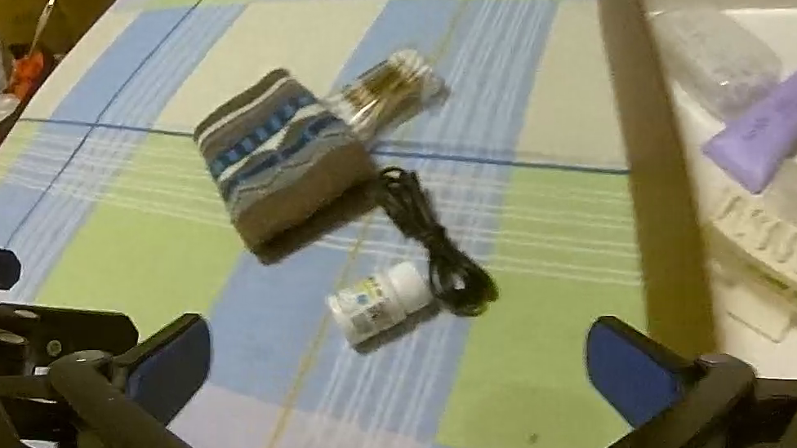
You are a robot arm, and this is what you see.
(1) The gripper is over the purple tube at [755, 143] and must go to the small white bottle at [374, 304]. Which way across the image should it move, right or left?
Solution: left
(2) Ignoring the half of the frame that the purple tube at [755, 143] is in, which half remains to look at, right or left?
Solution: left
